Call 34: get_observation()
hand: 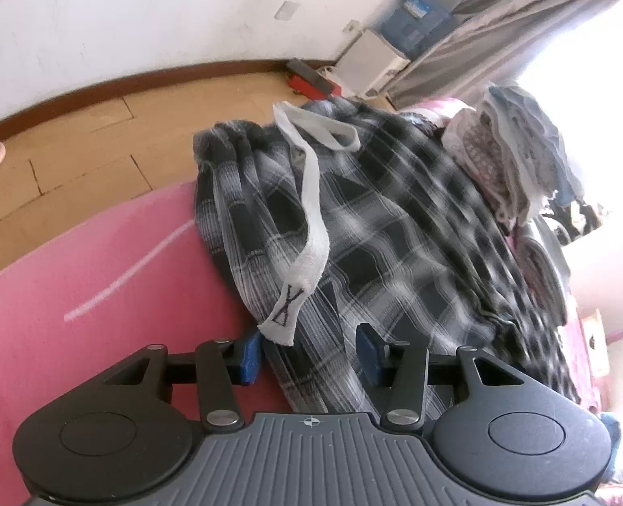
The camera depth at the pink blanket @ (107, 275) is 5.1 in.
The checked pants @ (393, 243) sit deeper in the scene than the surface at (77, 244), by 4.2 in.
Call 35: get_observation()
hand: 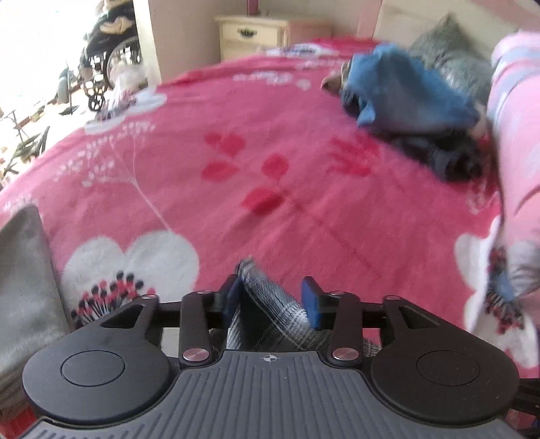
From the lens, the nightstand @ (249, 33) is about 41.4 in away.
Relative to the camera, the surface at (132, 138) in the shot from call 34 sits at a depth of 27.1 in.
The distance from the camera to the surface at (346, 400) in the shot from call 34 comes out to 5.4 in.
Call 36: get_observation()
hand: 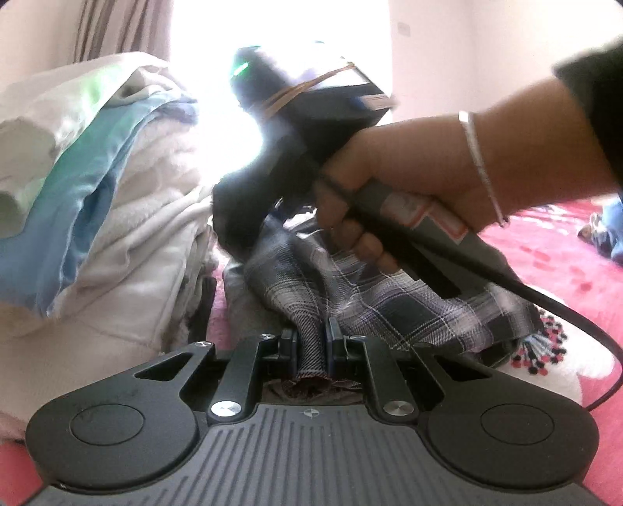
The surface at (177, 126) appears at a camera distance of 9.5 in.
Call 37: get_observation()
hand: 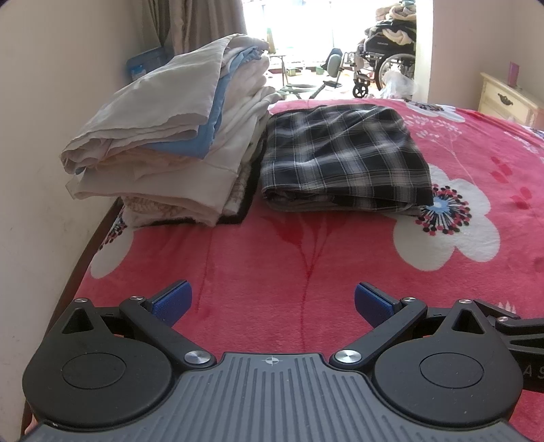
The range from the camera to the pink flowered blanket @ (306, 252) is 12.4 in.
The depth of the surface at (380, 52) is 63.5 in.
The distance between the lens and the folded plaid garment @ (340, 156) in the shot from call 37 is 13.5 in.
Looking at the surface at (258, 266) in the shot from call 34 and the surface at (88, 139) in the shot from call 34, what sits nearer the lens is the surface at (258, 266) in the shot from call 34.
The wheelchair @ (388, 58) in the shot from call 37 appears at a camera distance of 63.2 in.
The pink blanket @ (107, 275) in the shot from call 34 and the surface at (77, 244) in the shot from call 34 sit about 1.1 in from each other.
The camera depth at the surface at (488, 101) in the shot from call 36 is 60.3 in.
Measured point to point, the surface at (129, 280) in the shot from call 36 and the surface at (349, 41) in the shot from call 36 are 73.8 in apart.
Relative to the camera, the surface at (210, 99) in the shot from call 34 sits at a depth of 35.6 in.
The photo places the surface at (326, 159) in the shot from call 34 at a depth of 9.8 in.
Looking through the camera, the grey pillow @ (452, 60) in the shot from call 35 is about 21.7 in away.
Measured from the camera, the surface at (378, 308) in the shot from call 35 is 3.5 in away.
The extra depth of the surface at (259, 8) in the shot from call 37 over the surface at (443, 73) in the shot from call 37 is 39.2 in.
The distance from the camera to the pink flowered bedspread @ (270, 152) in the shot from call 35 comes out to 14.3 in.
